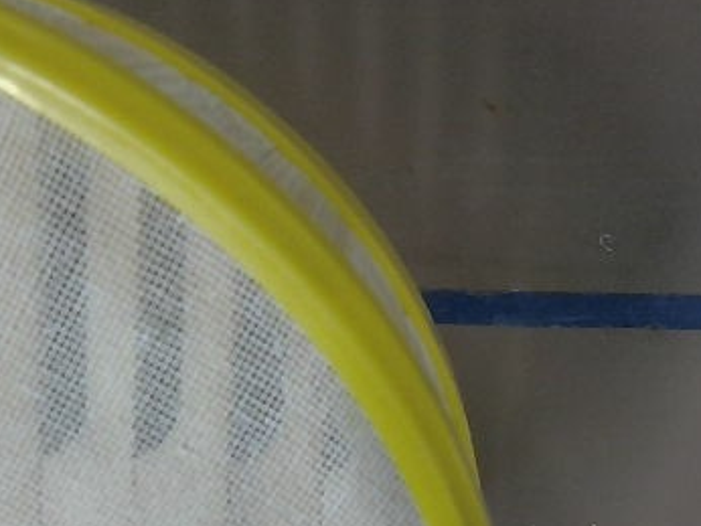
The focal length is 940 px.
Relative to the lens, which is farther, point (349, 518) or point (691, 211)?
point (691, 211)

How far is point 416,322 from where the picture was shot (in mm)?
136

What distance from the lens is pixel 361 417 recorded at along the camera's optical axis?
14.8 centimetres

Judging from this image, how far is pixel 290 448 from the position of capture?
0.498 ft

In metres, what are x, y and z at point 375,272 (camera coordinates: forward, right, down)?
(0.128, 0.003, 0.001)

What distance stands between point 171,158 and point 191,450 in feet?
0.202

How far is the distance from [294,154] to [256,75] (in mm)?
120

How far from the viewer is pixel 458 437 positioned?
4.98 inches

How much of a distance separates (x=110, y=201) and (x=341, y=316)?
5.0 centimetres

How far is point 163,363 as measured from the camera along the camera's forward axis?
151mm

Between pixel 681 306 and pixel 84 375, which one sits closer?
pixel 84 375

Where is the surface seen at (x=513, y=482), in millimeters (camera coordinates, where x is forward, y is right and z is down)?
(269, 47, 64)

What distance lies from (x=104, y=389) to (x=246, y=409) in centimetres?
2.3

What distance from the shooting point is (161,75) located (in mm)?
121

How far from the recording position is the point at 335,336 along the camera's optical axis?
0.113m

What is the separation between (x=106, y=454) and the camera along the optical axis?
6.17 inches

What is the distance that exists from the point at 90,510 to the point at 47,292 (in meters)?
0.038

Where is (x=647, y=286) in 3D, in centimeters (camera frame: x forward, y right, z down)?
(25.7, 8.2, 0.6)

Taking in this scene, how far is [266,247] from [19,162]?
0.174 ft

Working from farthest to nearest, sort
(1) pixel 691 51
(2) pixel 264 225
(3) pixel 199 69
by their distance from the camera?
1. (1) pixel 691 51
2. (3) pixel 199 69
3. (2) pixel 264 225

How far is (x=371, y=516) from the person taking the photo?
5.96 inches

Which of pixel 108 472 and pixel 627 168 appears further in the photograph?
pixel 627 168

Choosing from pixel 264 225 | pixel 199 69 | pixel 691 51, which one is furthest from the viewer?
pixel 691 51
